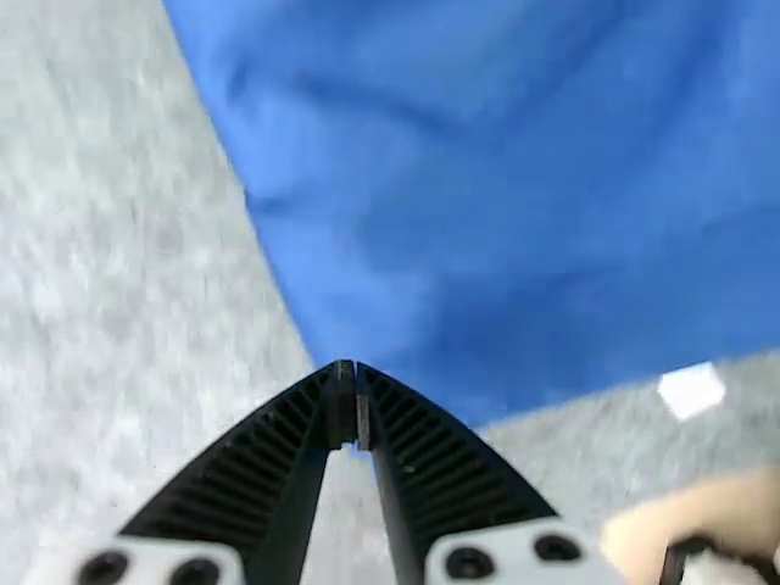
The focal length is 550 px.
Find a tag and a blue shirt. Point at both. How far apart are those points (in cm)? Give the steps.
Tag: at (691, 390), depth ≈ 18.9 cm
Blue shirt: at (512, 183), depth ≈ 16.0 cm
Gap across the image ≈ 9.4 cm
Depth gap = 18.9 − 16.0 = 2.9 cm
Total distance = √(gap across the image² + depth gap²) = √(9.4² + 2.9²) = 9.8 cm
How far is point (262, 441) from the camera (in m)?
0.099
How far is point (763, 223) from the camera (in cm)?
16.3
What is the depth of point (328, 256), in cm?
16.9
